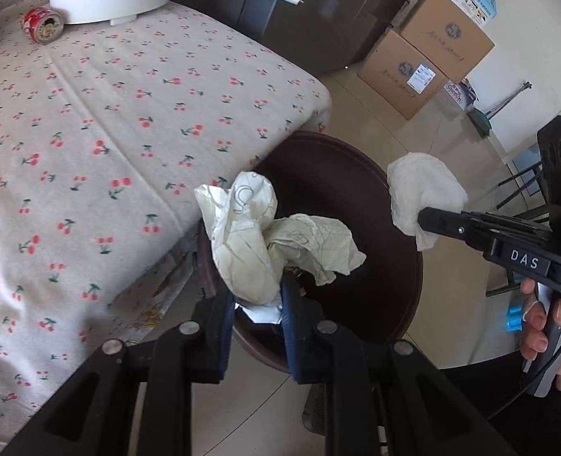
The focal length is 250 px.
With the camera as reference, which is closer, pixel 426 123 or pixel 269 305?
pixel 269 305

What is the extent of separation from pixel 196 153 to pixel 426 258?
760 mm

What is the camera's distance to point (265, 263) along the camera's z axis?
0.358ft

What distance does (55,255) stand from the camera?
110mm

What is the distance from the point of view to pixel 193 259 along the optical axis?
305mm

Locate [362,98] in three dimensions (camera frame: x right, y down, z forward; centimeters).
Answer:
(34.1, -51.5, 89.7)

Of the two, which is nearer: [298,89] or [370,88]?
[298,89]

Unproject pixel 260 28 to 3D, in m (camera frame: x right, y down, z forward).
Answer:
(-0.029, -0.381, 0.378)

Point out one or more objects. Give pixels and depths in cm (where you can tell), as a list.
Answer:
- cherry-print cloth [82,142]: 14.4 cm
- round dark brown bin [392,287]: 29.8 cm
- red can [43,24]
- crumpled pale green printed paper [252,237]: 11.0 cm

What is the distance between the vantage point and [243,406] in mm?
396

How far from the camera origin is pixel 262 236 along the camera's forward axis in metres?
0.118

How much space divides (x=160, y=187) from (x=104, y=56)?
20.6cm

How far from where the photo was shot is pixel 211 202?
12.2cm

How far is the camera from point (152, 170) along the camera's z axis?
15.8 centimetres

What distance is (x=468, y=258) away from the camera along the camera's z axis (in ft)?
2.697

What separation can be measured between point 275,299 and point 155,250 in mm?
85

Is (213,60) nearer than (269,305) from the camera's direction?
No

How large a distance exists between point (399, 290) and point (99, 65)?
43.4cm
